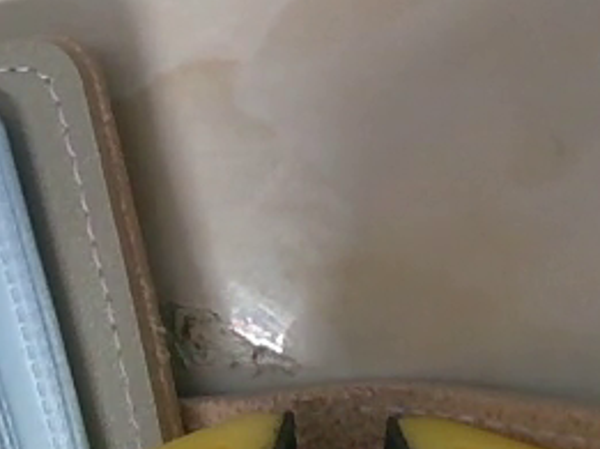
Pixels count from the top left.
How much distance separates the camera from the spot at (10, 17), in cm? 9.7cm
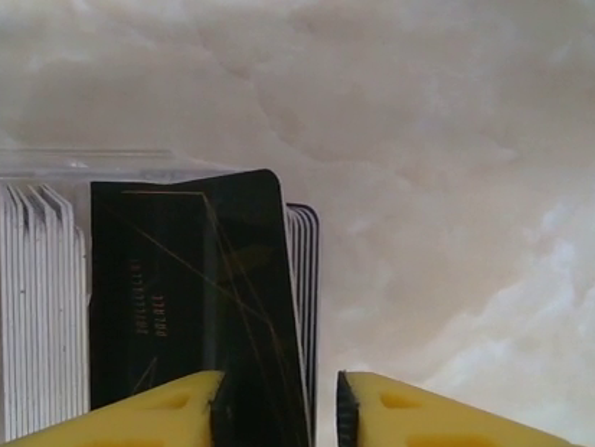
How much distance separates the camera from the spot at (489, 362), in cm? 18.1cm
